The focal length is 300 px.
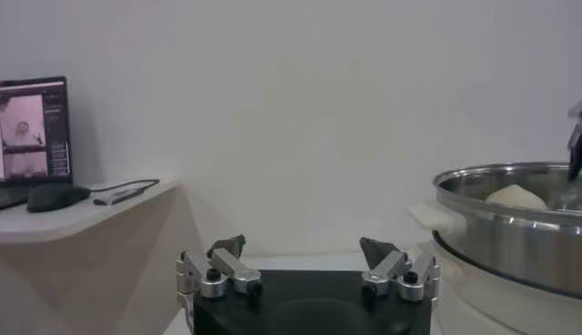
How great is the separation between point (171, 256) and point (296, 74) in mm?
539

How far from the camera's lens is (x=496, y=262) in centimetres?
29.5

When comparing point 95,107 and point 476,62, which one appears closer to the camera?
point 476,62

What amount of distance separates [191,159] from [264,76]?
260mm

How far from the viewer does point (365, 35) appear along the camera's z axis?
647mm

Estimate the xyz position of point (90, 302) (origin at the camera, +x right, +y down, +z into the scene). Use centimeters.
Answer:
(-53.8, 35.5, 78.8)

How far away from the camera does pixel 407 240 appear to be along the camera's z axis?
0.699 metres

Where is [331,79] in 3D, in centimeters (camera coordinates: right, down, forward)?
(8.6, -19.7, 66.4)

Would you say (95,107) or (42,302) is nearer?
(95,107)

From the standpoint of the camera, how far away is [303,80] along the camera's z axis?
2.193 feet

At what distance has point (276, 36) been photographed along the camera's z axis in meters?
0.660

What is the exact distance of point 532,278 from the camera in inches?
10.71

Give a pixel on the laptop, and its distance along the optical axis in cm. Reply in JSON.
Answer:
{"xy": [35, 127], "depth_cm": 68.3}

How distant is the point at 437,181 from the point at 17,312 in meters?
1.096

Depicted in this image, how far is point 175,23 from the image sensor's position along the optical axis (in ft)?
2.204

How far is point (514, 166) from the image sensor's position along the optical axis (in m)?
0.458

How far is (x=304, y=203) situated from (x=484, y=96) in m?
0.460
